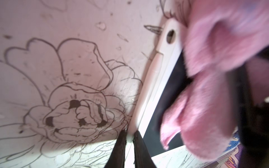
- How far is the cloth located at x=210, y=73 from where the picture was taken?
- 6.7 centimetres.
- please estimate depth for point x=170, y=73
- Somewhere near 7.3 centimetres.
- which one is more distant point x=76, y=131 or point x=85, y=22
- Point x=76, y=131.
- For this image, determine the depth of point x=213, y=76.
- I'd say 6.8 centimetres.
